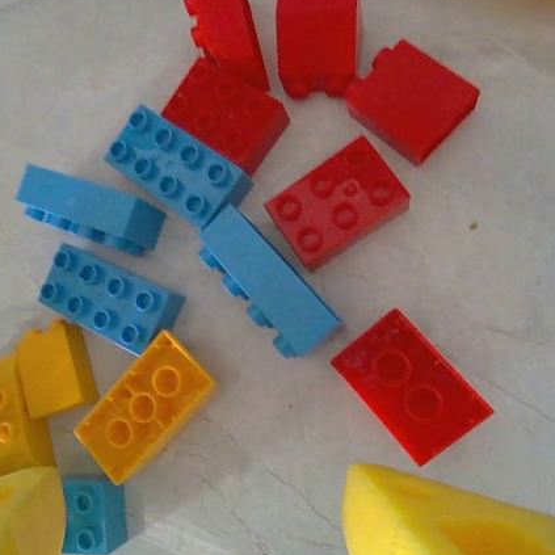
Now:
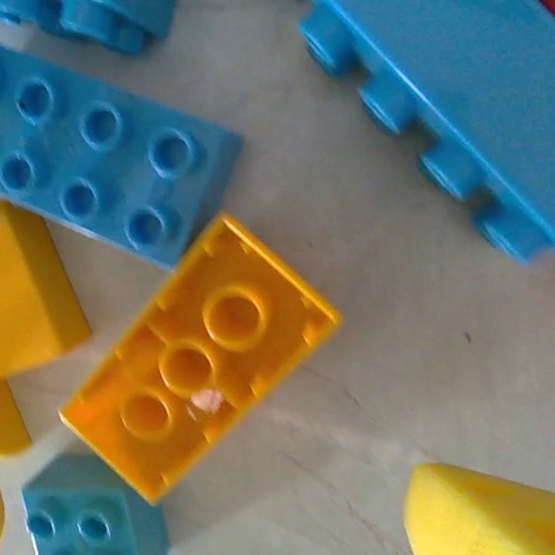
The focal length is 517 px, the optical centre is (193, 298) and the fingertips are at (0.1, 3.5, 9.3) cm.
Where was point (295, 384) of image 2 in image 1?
[203, 430]
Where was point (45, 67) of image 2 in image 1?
[93, 259]
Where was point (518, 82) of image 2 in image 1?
[272, 282]
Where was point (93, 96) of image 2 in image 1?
[113, 273]
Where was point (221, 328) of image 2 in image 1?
[160, 386]
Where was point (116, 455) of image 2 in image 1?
[101, 457]
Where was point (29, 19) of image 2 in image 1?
[90, 238]
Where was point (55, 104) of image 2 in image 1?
[96, 275]
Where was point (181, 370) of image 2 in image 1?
[139, 408]
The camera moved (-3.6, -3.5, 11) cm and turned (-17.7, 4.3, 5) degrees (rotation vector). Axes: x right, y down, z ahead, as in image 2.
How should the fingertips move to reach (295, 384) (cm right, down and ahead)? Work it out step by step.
In image 1: (203, 430)
Lens distortion: small
Without the rotation = (203, 430) rotated by (17.7, -4.3, -5) degrees = (168, 268)
Shift in x = 168 - 295 = -127 px
Pixels from centre = 168 - 193 = -25 px
Depth = (focal length * move right - pixels from centre * move ahead) / shift = (517 * (-3.6) - (-25) * 11) / (-127) = (-1861.2 - (-275)) / (-127) = -1586.2 / (-127) = 12.5 cm
Right of the camera = (x - centre x) * depth / focal length = (295 - 193) * 12.5 / 517 = 2.5 cm
Down from the camera = (y - centre y) * depth / focal length = (384 - 298) * 12.5 / 517 = 2.1 cm
Offset = (right, down, depth) - fingertips = (2.5, 2.1, 12.5) - (0.1, 3.5, 9.3) = (2.4, -1.4, 3.2) cm
Between the fingers? no
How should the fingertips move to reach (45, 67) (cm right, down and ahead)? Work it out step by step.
In image 1: (93, 259)
Lens distortion: small, but the shift is too small to rely on once the turn is undone
Estimated depth ≈ 10.7 cm
Right of the camera = (x - centre x) * depth / focal length = (45 - 193) * 10.7 / 517 = -3.1 cm
Down from the camera = (y - centre y) * depth / focal length = (67 - 298) * 10.7 / 517 = -4.8 cm
Offset = (right, down, depth) - fingertips = (-3.1, -4.8, 10.7) - (0.1, 3.5, 9.3) = (-3.2, -8.3, 1.4) cm
Between the fingers? no
